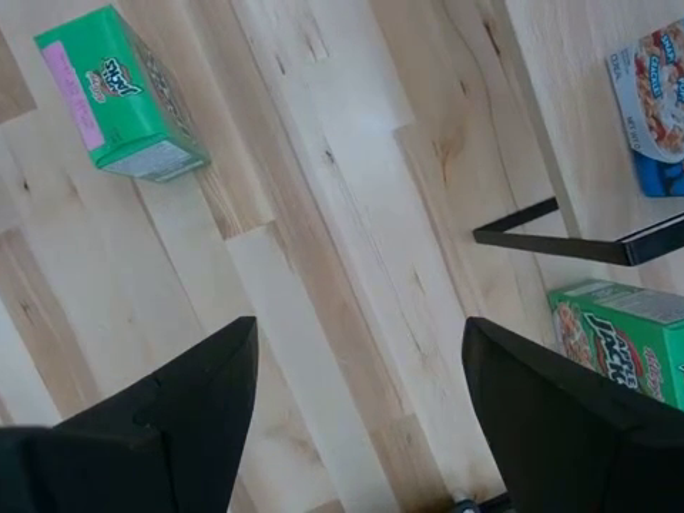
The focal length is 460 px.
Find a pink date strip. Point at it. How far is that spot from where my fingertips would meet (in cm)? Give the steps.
Where the fingertips would meet: pixel (362, 338), depth: about 10.9 cm
Pink date strip: pixel (53, 52), depth: about 22.6 cm
Ahead = object depth - fingertip depth = 22.6 - 10.9 = 11.7 cm
Right of the fingertips: about -14.2 cm
Down from the fingertips: about -12.2 cm
Straight-line distance = sqrt(ahead^2 + right^2 + down^2) = sqrt(11.7^2 + (-14.2)^2 + (-12.2)^2) = 22.1 cm
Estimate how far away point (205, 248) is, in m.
0.362
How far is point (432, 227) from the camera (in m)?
0.373
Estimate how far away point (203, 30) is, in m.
0.345
